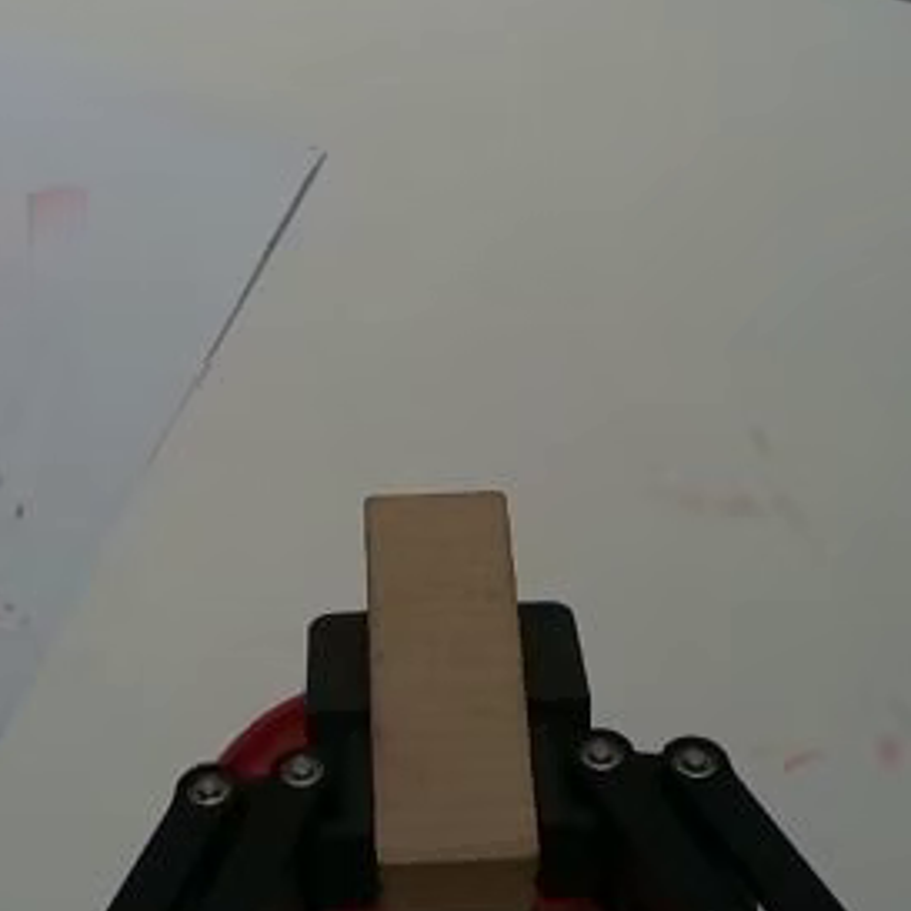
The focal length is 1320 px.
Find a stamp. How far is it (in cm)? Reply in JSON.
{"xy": [445, 662], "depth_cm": 14.7}
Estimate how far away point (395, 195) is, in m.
0.298
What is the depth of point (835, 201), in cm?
31.0
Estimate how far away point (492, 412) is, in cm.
26.3
